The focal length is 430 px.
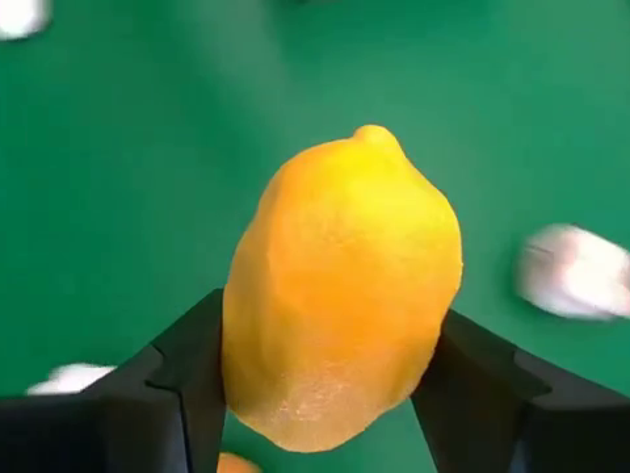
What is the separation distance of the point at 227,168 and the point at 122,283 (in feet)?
0.32

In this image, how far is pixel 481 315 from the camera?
0.811 feet

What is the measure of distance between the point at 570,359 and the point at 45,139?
0.35m

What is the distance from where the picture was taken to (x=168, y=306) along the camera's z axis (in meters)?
0.25

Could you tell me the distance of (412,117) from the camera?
0.902 ft

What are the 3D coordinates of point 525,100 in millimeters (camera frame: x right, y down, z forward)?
(131, -85, 277)

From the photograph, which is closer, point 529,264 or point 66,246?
point 529,264

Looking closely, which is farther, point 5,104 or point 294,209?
point 5,104

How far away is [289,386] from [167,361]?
0.076 ft

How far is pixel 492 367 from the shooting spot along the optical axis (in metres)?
0.07

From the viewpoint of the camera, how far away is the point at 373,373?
0.08 metres

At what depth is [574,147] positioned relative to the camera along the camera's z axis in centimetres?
27.0

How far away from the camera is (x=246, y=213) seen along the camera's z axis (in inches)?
10.28

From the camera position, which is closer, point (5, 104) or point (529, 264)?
point (529, 264)

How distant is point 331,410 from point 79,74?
0.30 meters

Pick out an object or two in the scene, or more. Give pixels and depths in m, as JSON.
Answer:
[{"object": "yellow lemon", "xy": [344, 284], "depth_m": 0.072}]

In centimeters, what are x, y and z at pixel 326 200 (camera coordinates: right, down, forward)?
(0.2, -0.6, 7.2)

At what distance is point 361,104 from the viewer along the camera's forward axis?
0.28 meters
